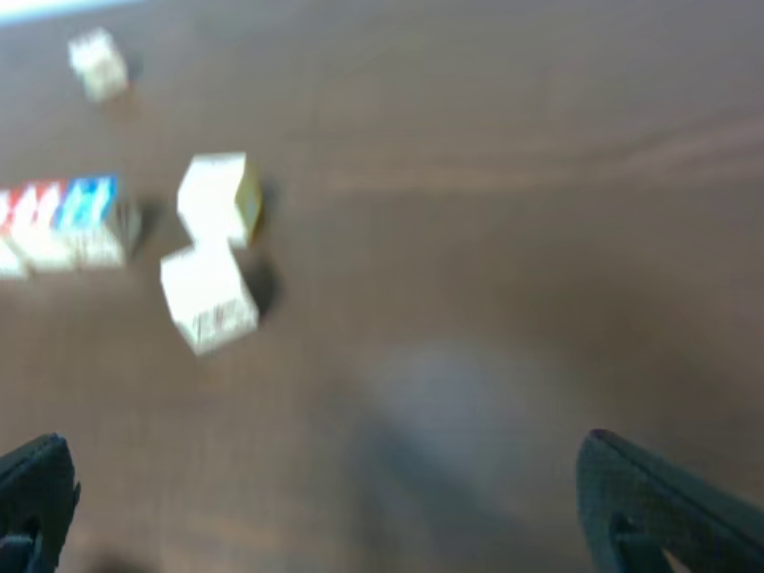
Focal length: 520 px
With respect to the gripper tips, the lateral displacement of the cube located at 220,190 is 1.9 inches to the left.
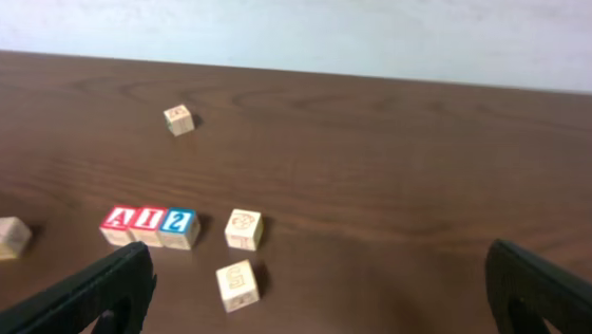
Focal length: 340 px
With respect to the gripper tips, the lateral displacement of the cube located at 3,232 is 12.4 inches to the left.
